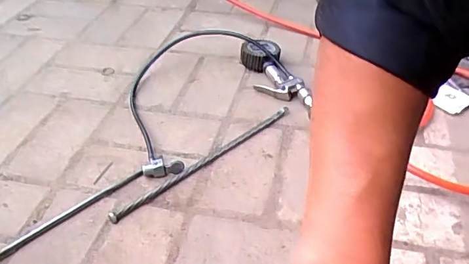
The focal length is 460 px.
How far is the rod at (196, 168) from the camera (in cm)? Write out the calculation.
Endpoints: (109, 220), (289, 110)
True span ≈ 31.3 cm
Apparent span = √((289 − 109)² + (220 − 110)²) = 211 px
Distance from the camera = focal length × true span ÷ apparent span = 460 × 31.3 ÷ 211 = 68.2 cm
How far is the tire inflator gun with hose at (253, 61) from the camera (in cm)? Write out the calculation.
Endpoints: (141, 168), (308, 89)
True span ≈ 32.6 cm
Apparent span = √((308 − 141)² + (168 − 89)²) = 185 px
Distance from the camera = focal length × true span ÷ apparent span = 460 × 32.6 ÷ 185 = 81.1 cm
